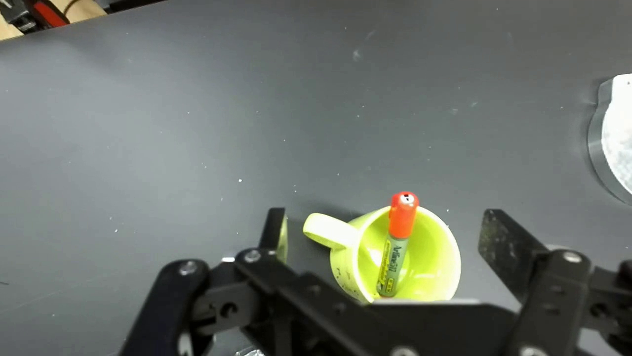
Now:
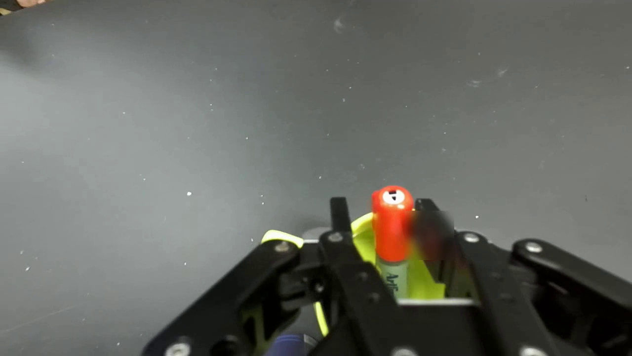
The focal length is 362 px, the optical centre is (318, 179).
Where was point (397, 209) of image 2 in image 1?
[408, 206]
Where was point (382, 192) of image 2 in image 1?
[399, 194]
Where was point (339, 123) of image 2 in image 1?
[354, 134]
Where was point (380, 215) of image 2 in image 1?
[397, 209]
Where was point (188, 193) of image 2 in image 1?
[239, 181]
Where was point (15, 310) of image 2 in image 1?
[107, 263]
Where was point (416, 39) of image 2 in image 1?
[414, 72]
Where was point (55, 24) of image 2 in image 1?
[128, 34]
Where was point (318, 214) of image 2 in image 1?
[335, 203]
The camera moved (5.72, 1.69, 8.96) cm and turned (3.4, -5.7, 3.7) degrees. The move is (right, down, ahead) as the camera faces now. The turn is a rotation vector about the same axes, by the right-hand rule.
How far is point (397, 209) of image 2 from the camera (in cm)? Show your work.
In image 1: (408, 206)
Lens distortion: small
With the camera's turn undone = (408, 206) rotated by (-3.4, 5.7, -3.7) degrees = (450, 222)
Disparity in x = 450 - 397 = 53 px
Pixels from centre = 450 - 318 = 132 px
Depth = (focal length × move right - pixels from centre × move ahead) / disparity = (362 × 5.72 - 132 × 8.96) / 53 = (2070.64 - 1182.72) / 53 = 887.92 / 53 = 16.8 cm
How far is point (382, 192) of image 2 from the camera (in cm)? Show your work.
In image 1: (399, 194)
Lens distortion: small
With the camera's turn undone = (399, 194) rotated by (-3.4, 5.7, -3.7) degrees = (440, 210)
Disparity in x = 440 - 382 = 58 px
Pixels from centre = 440 - 318 = 122 px
Depth = (focal length × move right - pixels from centre × move ahead) / disparity = (362 × 5.72 - 122 × 8.96) / 58 = (2070.64 - 1093.12) / 58 = 977.52 / 58 = 16.9 cm
